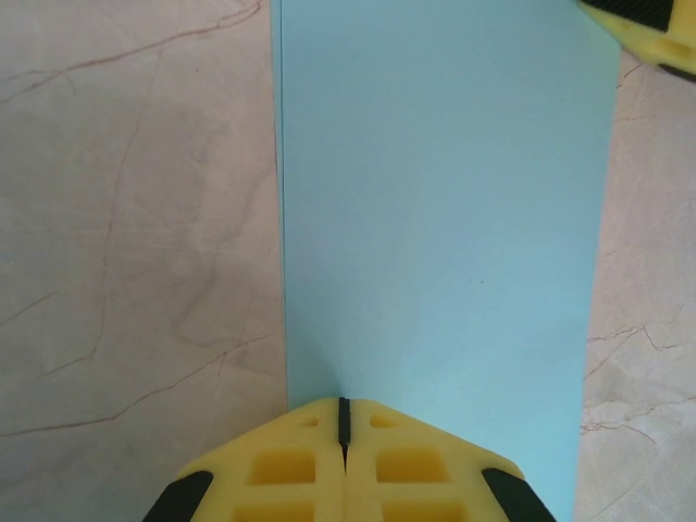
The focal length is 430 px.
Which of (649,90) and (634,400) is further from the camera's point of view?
(634,400)

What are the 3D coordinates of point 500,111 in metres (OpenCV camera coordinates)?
(0.037, -0.035, 0.099)

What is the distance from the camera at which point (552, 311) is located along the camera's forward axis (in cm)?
12.2

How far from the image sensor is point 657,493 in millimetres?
178

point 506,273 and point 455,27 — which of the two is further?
point 506,273

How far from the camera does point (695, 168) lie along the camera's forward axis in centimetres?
14.3

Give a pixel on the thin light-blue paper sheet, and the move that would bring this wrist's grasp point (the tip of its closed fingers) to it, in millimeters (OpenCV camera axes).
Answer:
(435, 218), offset (20, -45, 4)

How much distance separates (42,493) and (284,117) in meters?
0.075

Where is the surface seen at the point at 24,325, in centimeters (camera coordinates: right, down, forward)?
(-4.8, 1.0, 6.4)

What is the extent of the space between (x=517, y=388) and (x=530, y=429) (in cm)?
1.7

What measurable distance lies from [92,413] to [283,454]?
0.033 meters

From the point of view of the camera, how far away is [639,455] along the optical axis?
0.164m

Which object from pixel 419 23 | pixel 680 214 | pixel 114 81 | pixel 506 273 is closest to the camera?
pixel 114 81

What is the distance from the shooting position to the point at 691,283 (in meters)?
0.157

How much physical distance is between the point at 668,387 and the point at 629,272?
0.063 m

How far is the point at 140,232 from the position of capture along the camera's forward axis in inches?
2.73

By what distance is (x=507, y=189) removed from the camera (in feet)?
0.343

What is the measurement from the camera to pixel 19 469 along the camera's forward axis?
0.222ft
